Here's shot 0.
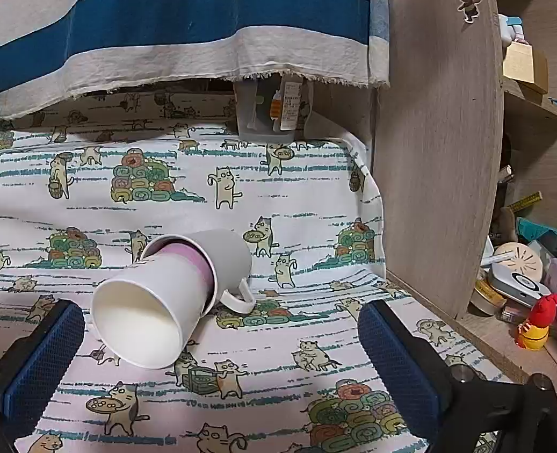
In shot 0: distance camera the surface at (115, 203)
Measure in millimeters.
345 mm
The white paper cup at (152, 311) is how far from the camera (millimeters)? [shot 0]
262 mm
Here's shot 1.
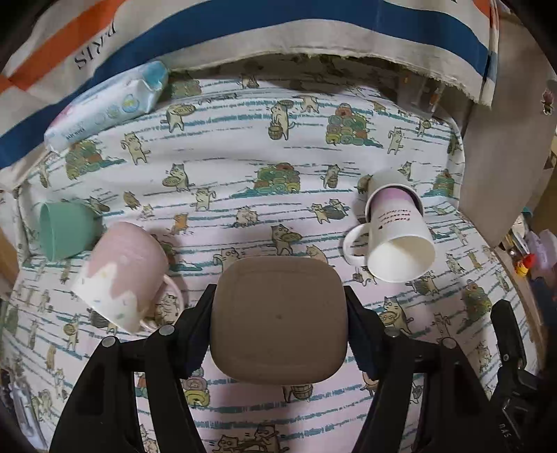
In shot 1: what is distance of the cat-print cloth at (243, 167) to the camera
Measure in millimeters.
295 mm
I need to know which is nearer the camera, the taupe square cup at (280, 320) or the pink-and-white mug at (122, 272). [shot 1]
the taupe square cup
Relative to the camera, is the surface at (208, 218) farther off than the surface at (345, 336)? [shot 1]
yes
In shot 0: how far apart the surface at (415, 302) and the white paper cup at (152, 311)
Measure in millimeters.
280 mm
